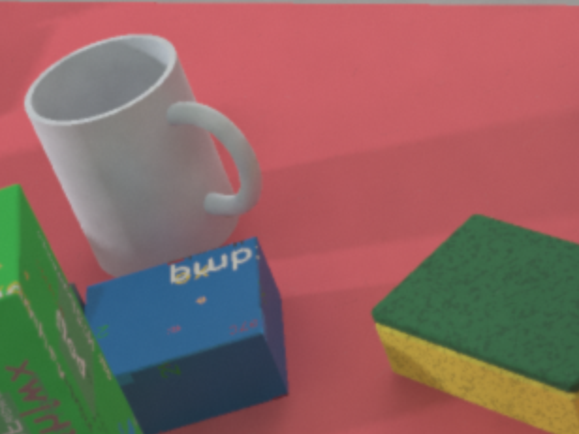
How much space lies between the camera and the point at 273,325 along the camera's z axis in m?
0.80

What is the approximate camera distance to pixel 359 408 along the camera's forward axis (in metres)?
0.77

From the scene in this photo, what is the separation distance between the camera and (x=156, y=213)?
869 mm

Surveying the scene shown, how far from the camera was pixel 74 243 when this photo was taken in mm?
935

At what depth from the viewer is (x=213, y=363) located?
2.545ft

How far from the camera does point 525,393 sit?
28.02 inches

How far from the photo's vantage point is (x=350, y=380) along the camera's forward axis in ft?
2.57

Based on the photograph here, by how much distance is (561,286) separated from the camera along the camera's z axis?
0.73 meters

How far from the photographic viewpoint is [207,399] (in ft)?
2.58
